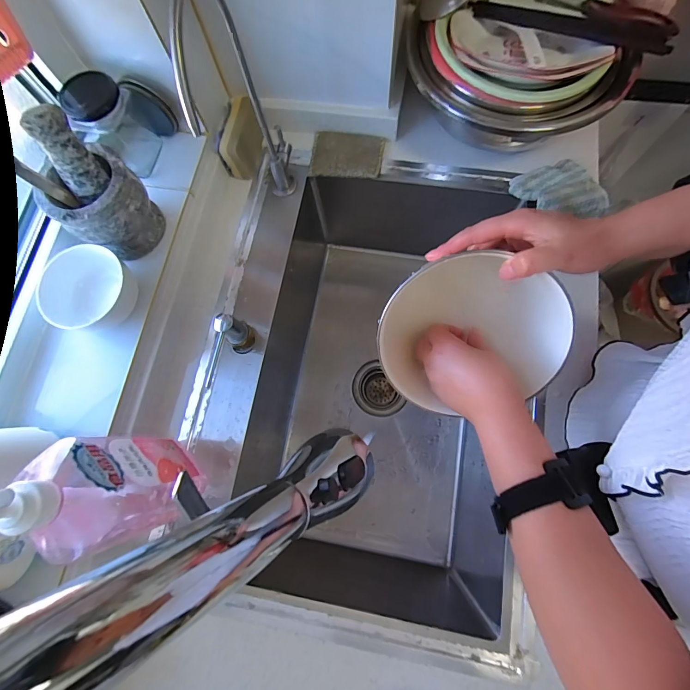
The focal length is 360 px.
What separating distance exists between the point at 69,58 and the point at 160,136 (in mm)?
123

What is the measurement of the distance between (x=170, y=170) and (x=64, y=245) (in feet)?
0.613

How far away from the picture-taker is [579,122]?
0.471 m

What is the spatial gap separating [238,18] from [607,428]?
650 millimetres

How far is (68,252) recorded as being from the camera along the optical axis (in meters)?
0.441

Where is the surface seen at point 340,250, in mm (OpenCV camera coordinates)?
(-9, -201, 769)

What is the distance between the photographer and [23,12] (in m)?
0.409

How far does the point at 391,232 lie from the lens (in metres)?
0.725

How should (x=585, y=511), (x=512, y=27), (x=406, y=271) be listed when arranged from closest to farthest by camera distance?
1. (x=585, y=511)
2. (x=512, y=27)
3. (x=406, y=271)

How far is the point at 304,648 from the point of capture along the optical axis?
1.396 ft

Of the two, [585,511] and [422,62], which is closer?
[585,511]

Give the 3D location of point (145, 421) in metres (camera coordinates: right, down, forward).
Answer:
(-0.272, 0.104, 0.496)

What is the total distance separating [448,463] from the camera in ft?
2.199

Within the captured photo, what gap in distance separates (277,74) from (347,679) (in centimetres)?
79.3

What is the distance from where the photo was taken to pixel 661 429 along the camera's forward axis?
0.827ft

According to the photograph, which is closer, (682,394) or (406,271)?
(682,394)

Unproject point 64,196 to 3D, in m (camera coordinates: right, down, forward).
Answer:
(-0.332, -0.177, 0.431)

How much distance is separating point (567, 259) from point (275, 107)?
50.4 centimetres

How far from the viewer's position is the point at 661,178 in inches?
34.13

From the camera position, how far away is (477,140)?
0.560 m

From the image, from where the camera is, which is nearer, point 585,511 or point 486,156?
point 585,511

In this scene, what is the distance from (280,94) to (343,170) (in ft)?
0.475

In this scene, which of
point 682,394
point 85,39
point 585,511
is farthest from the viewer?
point 85,39
